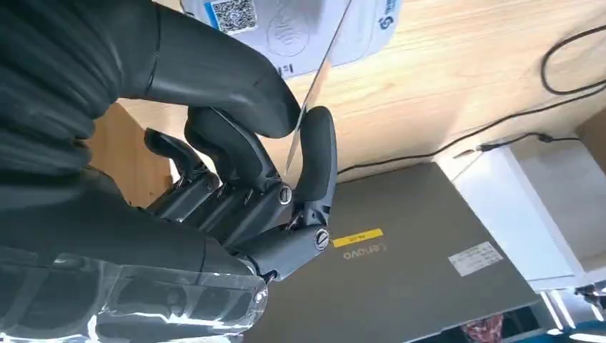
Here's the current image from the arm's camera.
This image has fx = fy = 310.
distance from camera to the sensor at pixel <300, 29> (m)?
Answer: It's 0.190 m away.
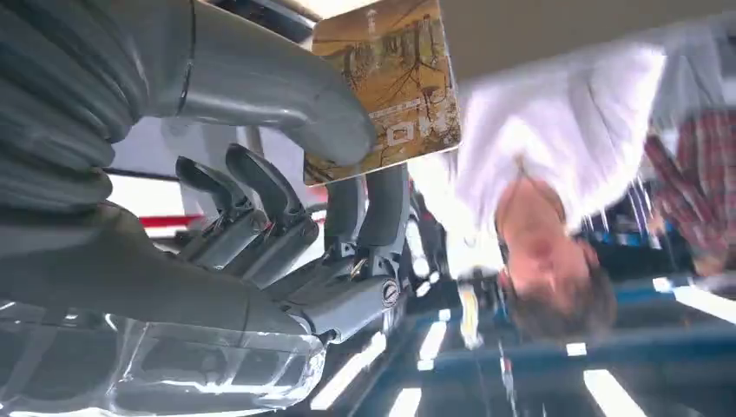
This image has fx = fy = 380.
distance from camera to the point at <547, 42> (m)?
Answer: It's 0.232 m away.
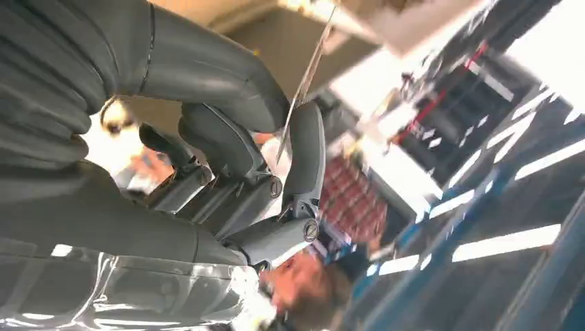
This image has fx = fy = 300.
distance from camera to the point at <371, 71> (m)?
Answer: It's 0.677 m away.
